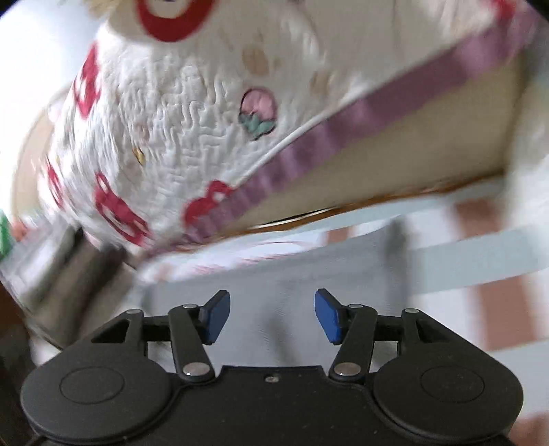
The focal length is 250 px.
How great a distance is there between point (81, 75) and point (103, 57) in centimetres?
13.3

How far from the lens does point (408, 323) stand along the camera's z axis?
8.1 centimetres

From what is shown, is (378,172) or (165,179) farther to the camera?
(165,179)

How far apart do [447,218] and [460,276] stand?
0.094m

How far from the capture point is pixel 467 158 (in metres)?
0.261

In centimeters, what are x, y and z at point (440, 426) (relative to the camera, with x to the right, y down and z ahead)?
(3.5, 3.8, 3.3)

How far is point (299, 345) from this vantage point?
259 mm

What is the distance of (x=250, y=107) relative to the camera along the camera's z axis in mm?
325

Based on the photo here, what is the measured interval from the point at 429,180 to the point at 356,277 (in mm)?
181

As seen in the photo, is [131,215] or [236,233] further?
[131,215]

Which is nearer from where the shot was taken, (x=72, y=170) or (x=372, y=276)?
(x=372, y=276)

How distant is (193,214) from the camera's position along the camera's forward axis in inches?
20.39

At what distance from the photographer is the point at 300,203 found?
0.414m

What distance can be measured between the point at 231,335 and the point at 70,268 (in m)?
0.465

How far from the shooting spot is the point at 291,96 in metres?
0.295

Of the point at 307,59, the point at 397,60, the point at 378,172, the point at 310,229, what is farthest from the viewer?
the point at 310,229

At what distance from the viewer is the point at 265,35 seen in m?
0.246

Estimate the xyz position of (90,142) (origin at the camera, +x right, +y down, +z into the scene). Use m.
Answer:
(-0.446, -0.240, 0.484)

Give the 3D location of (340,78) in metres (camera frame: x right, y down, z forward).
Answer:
(0.082, -0.192, 0.254)

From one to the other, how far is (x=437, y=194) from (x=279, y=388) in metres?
0.360

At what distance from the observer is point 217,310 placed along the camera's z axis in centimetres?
11.0

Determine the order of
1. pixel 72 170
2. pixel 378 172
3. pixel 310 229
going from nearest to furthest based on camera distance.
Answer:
pixel 378 172 < pixel 310 229 < pixel 72 170

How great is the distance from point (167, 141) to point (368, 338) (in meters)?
0.452
